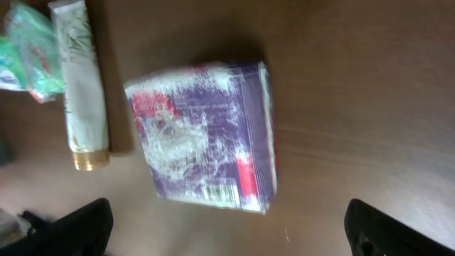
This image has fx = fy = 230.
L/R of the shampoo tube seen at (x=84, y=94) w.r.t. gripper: Left
